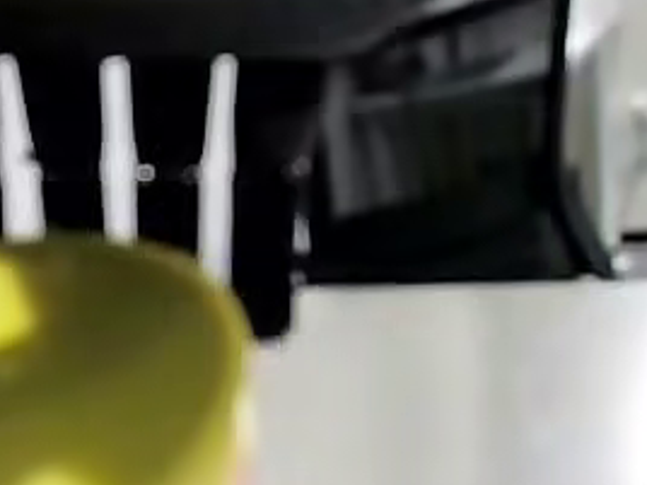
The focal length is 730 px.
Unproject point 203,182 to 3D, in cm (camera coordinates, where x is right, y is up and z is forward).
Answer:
(-2.0, 1.0, 12.1)

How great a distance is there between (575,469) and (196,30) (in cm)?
30.8

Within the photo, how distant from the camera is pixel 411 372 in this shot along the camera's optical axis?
43.6 centimetres

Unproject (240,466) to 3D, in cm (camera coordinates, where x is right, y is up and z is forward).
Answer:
(-1.0, -2.7, 8.8)

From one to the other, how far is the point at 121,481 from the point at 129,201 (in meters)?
0.072

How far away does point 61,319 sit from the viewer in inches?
3.89

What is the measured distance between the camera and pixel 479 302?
49.5 cm

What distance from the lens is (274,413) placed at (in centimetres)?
42.6

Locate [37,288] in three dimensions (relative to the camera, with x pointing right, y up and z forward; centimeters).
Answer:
(-4.3, -0.7, 10.3)

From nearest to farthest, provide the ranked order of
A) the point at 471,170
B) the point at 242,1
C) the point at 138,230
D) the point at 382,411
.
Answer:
the point at 242,1, the point at 138,230, the point at 382,411, the point at 471,170

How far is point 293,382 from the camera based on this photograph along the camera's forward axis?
0.454 metres

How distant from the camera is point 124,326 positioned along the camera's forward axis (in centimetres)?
9.8

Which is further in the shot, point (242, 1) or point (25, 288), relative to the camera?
point (25, 288)

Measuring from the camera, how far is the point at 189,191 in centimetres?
12.2

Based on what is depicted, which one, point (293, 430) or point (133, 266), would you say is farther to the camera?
point (293, 430)

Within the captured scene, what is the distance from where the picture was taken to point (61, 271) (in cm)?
10.6

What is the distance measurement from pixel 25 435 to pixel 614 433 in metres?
0.319

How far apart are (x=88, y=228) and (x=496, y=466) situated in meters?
0.268

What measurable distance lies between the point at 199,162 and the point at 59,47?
0.136 feet

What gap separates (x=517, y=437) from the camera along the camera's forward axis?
36.2 cm

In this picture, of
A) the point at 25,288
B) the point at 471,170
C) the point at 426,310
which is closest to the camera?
the point at 25,288
